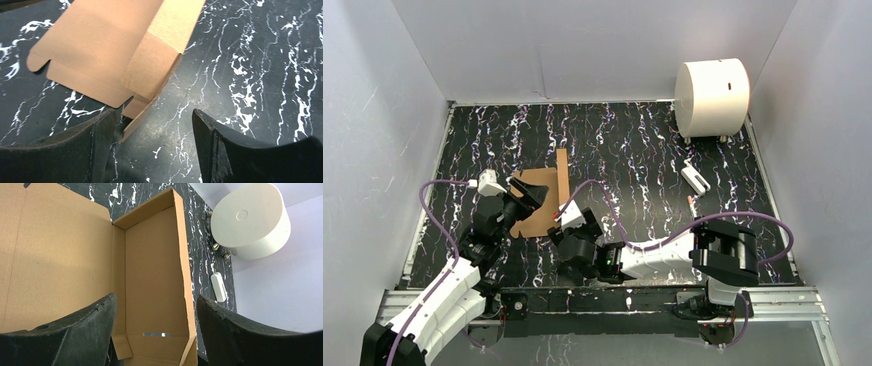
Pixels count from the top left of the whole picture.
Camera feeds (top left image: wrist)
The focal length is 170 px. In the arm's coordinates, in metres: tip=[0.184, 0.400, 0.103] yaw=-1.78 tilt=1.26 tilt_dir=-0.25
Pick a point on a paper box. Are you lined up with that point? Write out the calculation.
Paper box: pixel (114, 57)
Going straight down, the gripper lands at: (147, 128)
Offset right in the image ≈ -0.054 m
Offset up in the image ≈ 0.108 m
Image right, in the arm's axes = (cos(yaw), sin(yaw)) = (cos(-1.78), sin(-1.78)) = (-0.208, -0.978)
Image up, in the arm's axes = (-sin(yaw), cos(yaw)) = (0.978, -0.208)
Move = offset right * image right + offset up * image up = -0.054 * (-0.208, -0.978) + 0.108 * (0.978, -0.208) = (0.117, 0.030) m
Goal = tip + move = (0.184, 0.400) + (0.117, 0.030) = (0.301, 0.430) m
Distance to move = sqrt(0.117^2 + 0.030^2) = 0.121 m
Lined up (within 0.02 m)? 0.121 >= 0.02, so no
